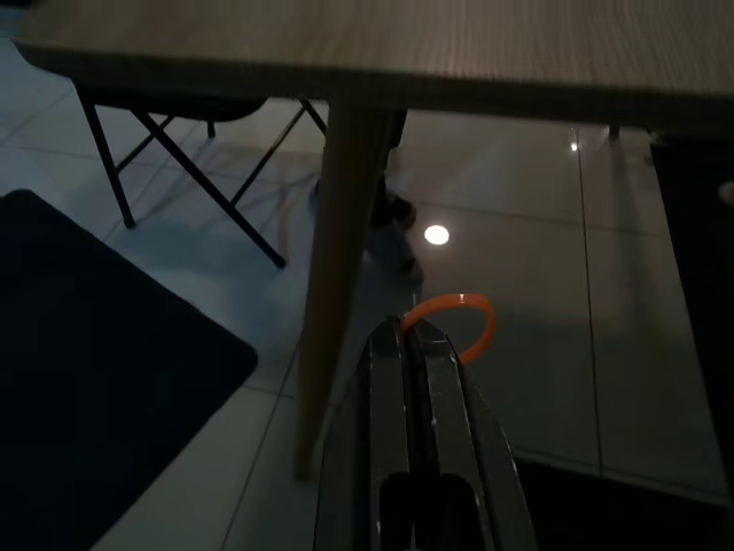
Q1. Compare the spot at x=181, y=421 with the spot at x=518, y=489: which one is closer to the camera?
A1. spot at x=518, y=489

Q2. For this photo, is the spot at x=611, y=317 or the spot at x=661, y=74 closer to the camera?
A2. spot at x=661, y=74

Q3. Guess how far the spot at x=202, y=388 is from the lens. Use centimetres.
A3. 87.2

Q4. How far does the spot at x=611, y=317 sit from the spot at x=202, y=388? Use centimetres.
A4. 80.8

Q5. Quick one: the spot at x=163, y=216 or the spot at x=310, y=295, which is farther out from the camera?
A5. spot at x=163, y=216

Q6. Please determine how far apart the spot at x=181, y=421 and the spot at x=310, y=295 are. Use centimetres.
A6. 54.9

